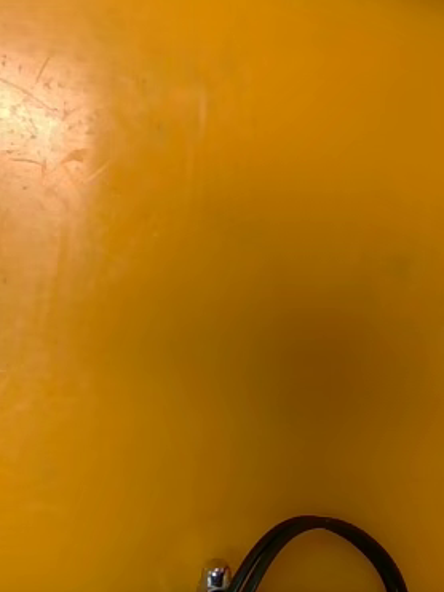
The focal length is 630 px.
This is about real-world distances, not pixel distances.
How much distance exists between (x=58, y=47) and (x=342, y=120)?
4.5cm

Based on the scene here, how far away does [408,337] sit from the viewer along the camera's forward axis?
4.23 inches

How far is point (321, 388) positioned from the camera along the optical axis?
0.105 metres

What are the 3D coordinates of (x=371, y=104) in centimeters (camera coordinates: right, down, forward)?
(2.4, -3.1, 10.4)

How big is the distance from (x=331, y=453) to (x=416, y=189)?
0.154 feet

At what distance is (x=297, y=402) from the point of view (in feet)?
0.343

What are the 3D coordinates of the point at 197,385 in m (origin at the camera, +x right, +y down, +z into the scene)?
(-0.004, 0.015, 0.101)

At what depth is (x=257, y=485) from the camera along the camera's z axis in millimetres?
104

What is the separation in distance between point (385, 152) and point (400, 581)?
75mm

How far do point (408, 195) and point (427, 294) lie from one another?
0.056 feet

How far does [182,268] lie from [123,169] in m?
0.018

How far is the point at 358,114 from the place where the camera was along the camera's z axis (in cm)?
10.4

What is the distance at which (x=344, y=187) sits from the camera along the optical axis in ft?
0.342

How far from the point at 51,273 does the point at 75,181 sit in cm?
1.5

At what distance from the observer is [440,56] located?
10.6 centimetres

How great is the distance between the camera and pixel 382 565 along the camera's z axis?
0.354ft

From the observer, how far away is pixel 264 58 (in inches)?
3.97

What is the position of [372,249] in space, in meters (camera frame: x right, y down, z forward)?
(0.025, -0.008, 0.105)
